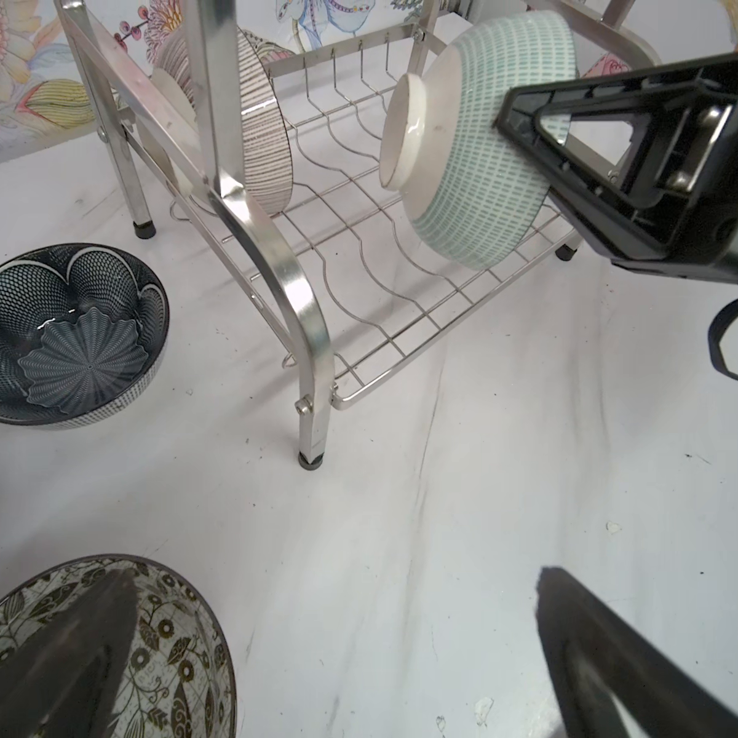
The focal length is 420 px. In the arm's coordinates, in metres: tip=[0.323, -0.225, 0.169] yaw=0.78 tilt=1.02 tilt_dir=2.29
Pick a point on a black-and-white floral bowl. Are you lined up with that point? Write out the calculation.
Black-and-white floral bowl: at (53, 339)
Going straight down, the gripper lands at: (304, 619)
Gap right in the picture ≈ -0.171 m
Gap up in the picture ≈ 0.149 m
Picture right, in the arm's axes = (cos(yaw), sin(yaw)) = (cos(0.78), sin(0.78)) = (0.711, 0.703)
Picture up, in the arm's axes = (-sin(yaw), cos(yaw)) = (-0.703, 0.711)
Move = gap right * picture right + gap up * picture up = -0.171 * (0.711, 0.703) + 0.149 * (-0.703, 0.711) = (-0.226, -0.014) m
New position = tip + move = (0.323, -0.225) + (-0.226, -0.014) = (0.097, -0.239) m
Length of the move = sqrt((-0.226)^2 + (-0.014)^2) = 0.226 m
Lined up (within 0.02 m)? 0.226 >= 0.02, so no
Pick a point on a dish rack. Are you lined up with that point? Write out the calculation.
Dish rack: at (333, 262)
Going straight down, the gripper lands at: (304, 619)
Gap right in the picture ≈ 0.016 m
Gap up in the picture ≈ 0.248 m
Picture right, in the arm's axes = (cos(yaw), sin(yaw)) = (cos(0.78), sin(0.78)) = (0.711, 0.703)
Picture up, in the arm's axes = (-sin(yaw), cos(yaw)) = (-0.703, 0.711)
Move = gap right * picture right + gap up * picture up = 0.016 * (0.711, 0.703) + 0.248 * (-0.703, 0.711) = (-0.163, 0.188) m
New position = tip + move = (0.323, -0.225) + (-0.163, 0.188) = (0.160, -0.037) m
Length of the move = sqrt((-0.163)^2 + 0.188^2) = 0.249 m
Lined up (within 0.02 m)? 0.249 >= 0.02, so no
